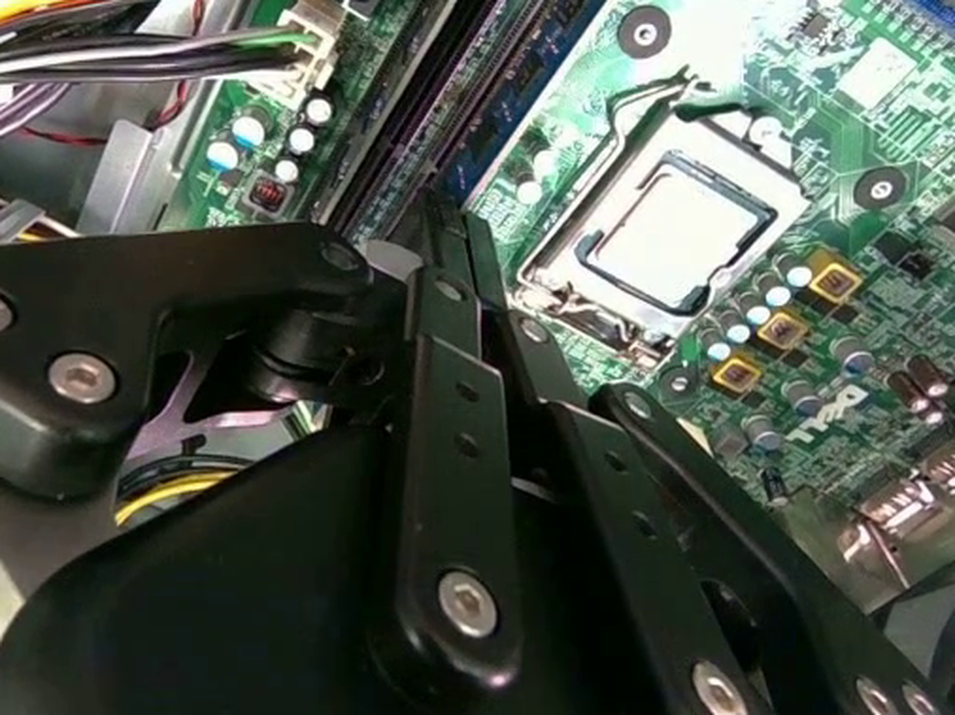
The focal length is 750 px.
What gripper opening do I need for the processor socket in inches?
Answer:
2.6 inches
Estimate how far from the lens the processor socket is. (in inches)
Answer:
7.4 inches from the camera.
